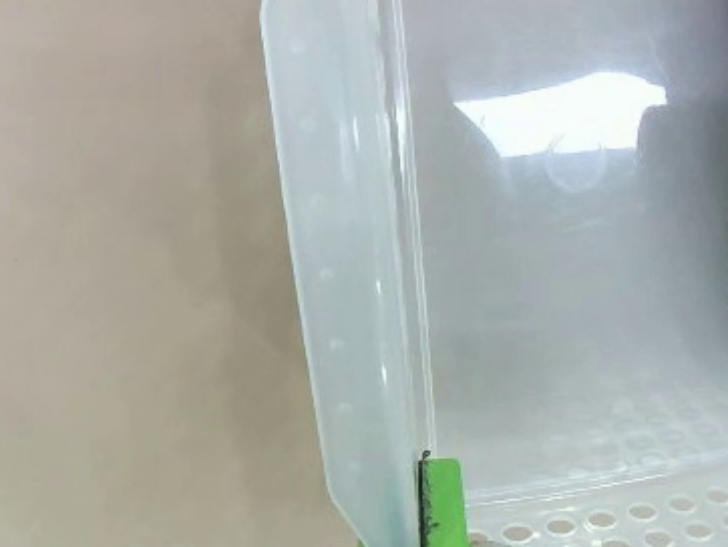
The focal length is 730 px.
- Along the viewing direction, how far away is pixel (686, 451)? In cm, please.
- 20.8 cm
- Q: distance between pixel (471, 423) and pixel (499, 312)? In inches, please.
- 1.3 in
